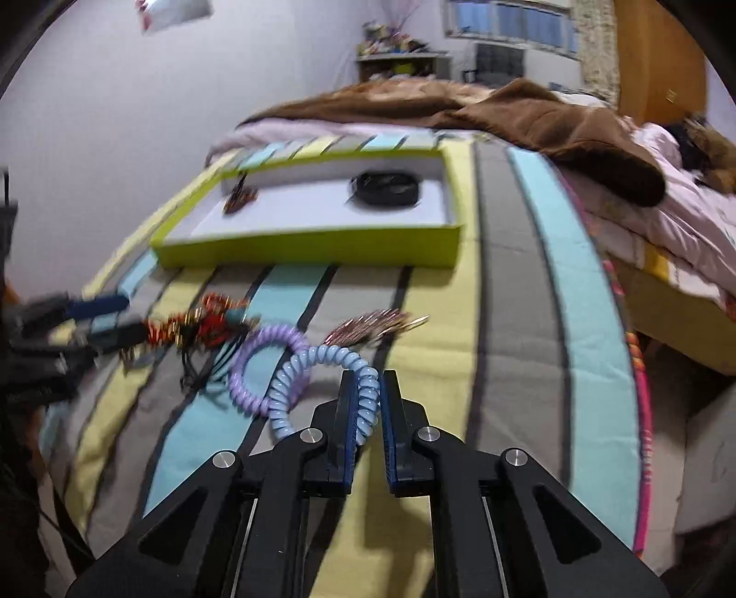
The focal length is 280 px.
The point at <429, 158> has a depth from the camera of 25.9 centimetres.
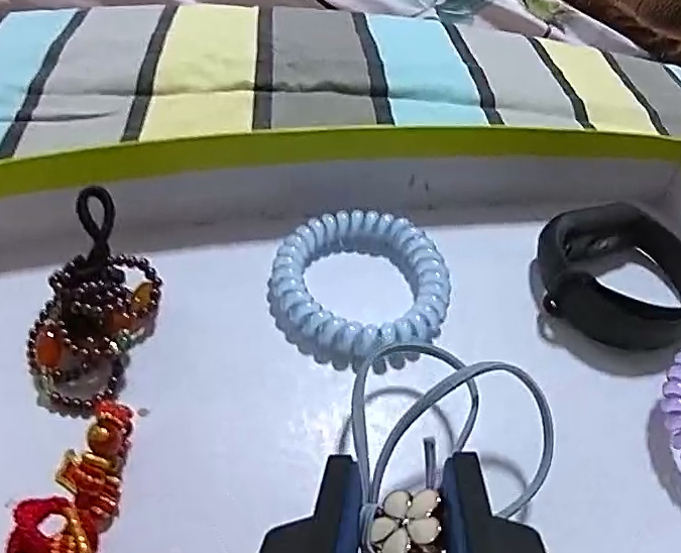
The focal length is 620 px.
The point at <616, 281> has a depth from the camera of 20.5 centimetres.
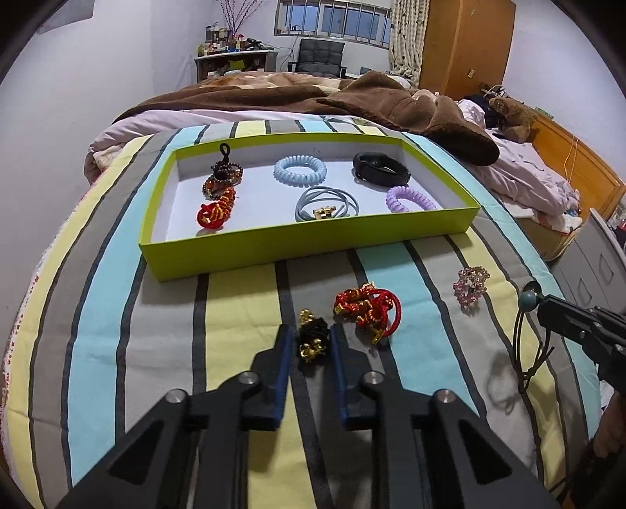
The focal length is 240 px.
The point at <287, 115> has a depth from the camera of 47.6 centimetres.
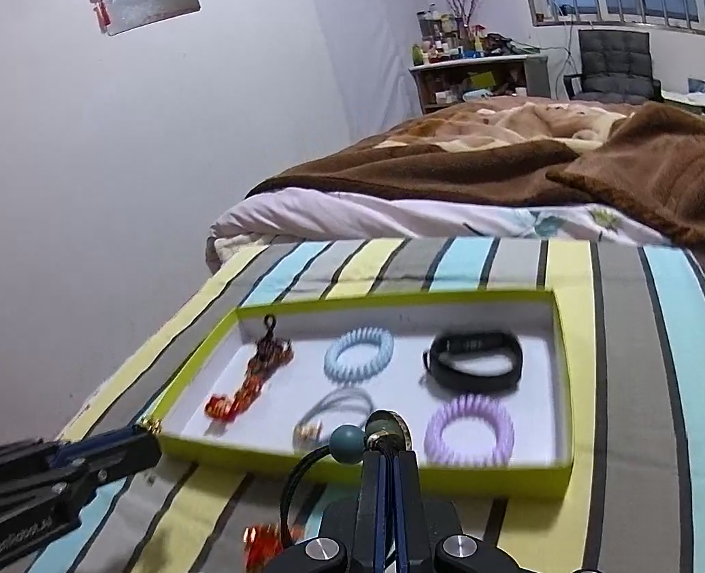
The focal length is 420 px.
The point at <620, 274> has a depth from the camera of 32.1 centimetres.
